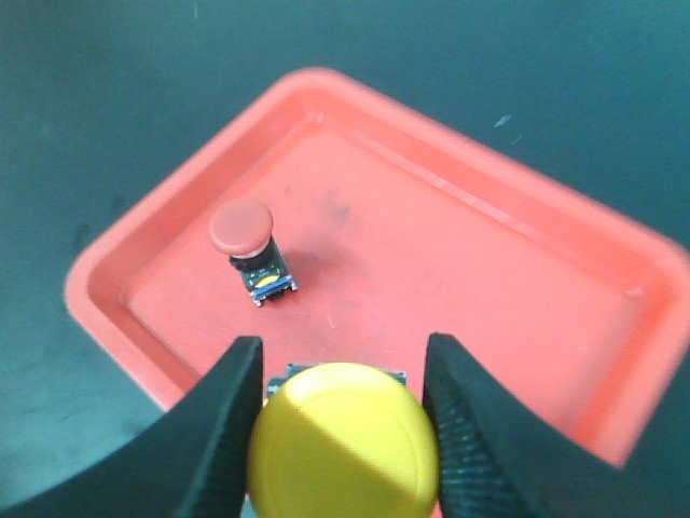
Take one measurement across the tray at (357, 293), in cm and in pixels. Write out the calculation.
Actual size ≈ 33.2 cm
Opposite edges: (152, 191), (639, 435)
Apparent size = √((639 − 152)² + (435 − 191)²) = 545 px
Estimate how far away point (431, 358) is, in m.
0.106
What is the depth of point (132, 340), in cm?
33.2
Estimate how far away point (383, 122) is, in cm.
40.7
